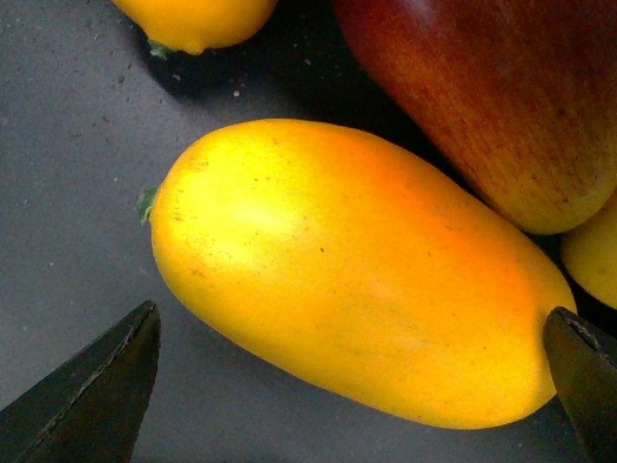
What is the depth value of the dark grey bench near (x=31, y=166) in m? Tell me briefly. Approximately 0.134 m.
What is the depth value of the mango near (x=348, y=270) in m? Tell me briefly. Approximately 0.091 m.
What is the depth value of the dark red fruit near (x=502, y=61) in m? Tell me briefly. Approximately 0.092 m.
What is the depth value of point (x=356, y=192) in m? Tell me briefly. Approximately 0.094 m.
